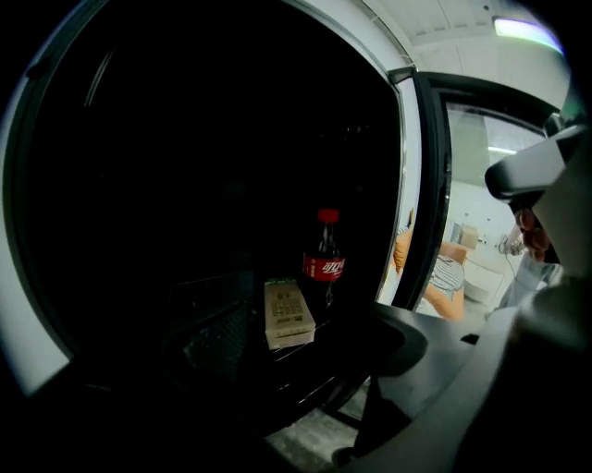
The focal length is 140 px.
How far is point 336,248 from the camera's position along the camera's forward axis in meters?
0.18

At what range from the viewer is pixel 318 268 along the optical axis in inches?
6.94

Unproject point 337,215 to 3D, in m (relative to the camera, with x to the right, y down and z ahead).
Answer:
(0.053, -0.025, 0.180)

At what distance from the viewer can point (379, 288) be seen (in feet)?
0.66

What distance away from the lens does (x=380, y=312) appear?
60 mm

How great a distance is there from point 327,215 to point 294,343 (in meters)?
0.16

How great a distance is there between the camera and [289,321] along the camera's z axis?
14.2 cm

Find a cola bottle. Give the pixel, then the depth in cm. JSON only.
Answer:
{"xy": [323, 266], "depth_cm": 17.4}

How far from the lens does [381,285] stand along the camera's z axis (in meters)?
0.20

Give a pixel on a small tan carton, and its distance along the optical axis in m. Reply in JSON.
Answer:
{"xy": [288, 313], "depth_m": 0.153}

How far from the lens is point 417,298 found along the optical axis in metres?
0.15

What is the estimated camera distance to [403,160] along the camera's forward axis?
0.16 m

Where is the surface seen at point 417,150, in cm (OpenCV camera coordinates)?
(16.3, -11.5, 13.7)
